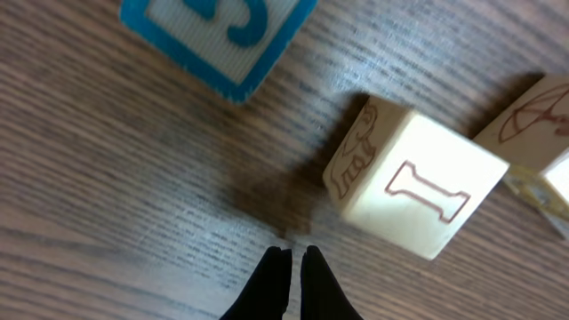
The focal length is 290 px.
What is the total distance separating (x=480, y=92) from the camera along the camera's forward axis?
0.295ft

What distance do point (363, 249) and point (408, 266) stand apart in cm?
2.0

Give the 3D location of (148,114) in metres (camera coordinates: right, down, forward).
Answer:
(-0.043, -0.015, 0.091)

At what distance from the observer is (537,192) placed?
0.082 meters

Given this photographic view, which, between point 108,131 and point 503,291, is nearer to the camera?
point 108,131

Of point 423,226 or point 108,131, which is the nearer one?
point 423,226

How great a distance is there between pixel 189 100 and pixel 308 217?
0.184ft

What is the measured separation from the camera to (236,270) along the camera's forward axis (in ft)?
0.362

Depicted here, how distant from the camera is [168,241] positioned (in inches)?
4.17

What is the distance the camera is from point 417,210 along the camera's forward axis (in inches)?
2.73

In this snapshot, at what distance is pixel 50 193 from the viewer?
99mm

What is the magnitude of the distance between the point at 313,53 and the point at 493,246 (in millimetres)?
98

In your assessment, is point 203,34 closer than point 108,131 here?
Yes

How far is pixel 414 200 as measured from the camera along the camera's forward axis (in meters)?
0.068

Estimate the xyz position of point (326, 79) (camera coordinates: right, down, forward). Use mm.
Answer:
(13, -25, 88)

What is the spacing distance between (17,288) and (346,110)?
14.1 centimetres

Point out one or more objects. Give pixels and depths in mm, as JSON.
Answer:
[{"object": "blue-faced letter cube", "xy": [213, 36], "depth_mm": 57}]

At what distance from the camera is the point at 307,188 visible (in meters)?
0.100
